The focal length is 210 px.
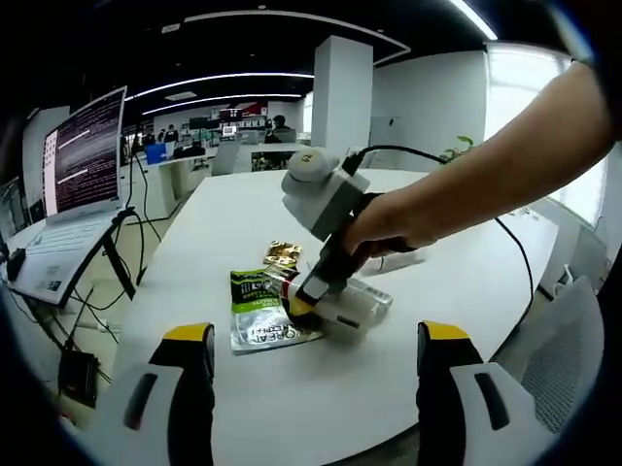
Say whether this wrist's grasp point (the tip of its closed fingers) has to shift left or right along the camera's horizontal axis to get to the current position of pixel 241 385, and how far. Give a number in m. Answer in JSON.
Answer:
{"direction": "left", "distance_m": 0.080}

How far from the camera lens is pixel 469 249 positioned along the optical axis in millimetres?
436

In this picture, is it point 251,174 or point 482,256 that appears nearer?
point 482,256

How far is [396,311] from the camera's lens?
0.920ft

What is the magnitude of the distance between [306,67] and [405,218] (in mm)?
5578

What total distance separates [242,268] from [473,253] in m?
0.553

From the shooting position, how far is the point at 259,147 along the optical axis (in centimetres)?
271.2

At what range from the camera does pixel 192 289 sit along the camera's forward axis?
11.65 inches

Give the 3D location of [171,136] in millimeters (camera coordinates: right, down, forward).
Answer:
(-4095, -2732, 4302)

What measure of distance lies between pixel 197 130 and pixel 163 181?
3650 millimetres

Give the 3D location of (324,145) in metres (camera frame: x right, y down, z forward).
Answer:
(0.127, -1.300, 2.866)

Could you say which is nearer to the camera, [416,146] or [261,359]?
[261,359]

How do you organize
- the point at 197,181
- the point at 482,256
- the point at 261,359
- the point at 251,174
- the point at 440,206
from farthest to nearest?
1. the point at 197,181
2. the point at 251,174
3. the point at 482,256
4. the point at 261,359
5. the point at 440,206

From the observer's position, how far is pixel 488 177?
10.7cm

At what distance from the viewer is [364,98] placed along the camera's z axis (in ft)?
8.640

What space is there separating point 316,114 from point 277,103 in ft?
12.461

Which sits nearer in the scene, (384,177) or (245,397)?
(245,397)

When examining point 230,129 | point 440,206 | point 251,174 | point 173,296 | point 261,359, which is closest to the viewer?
point 440,206

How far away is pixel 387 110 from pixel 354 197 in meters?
3.934

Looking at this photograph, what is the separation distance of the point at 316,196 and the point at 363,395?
0.218 metres

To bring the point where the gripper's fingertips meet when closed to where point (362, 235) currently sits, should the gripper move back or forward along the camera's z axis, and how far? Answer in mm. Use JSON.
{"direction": "forward", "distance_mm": 52}

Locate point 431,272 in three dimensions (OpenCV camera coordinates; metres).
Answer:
(0.234, 0.080, 0.361)

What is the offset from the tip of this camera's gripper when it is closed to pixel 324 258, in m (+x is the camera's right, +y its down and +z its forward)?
(0.011, -0.025, 0.073)

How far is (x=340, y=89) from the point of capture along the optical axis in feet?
8.070

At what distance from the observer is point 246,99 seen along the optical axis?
525.2cm

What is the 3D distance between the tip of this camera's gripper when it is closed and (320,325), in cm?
15.2

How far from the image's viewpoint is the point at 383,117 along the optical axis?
10.741 feet
